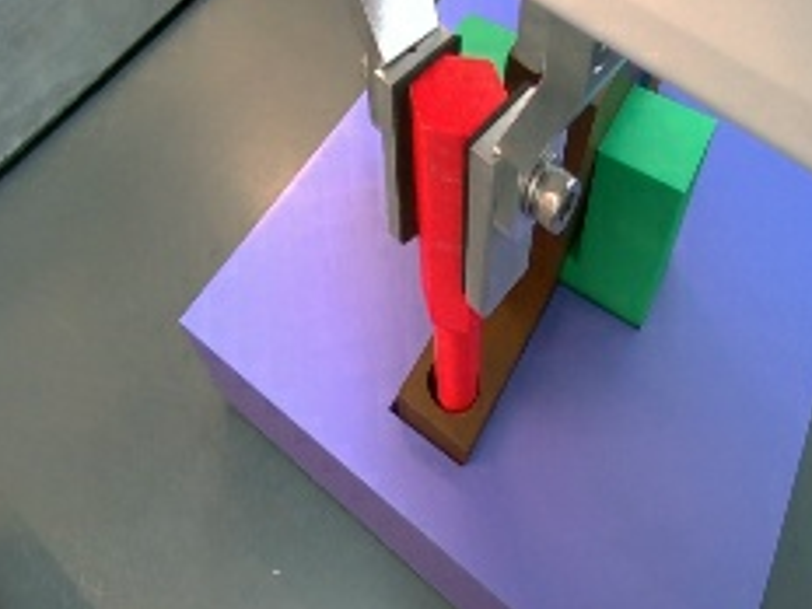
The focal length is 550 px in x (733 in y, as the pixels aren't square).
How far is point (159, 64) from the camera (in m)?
0.403
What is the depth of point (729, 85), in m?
0.065
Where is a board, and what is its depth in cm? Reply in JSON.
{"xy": [673, 561], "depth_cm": 17.9}
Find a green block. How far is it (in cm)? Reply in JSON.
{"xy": [638, 197], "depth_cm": 18.2}
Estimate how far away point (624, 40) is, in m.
0.072
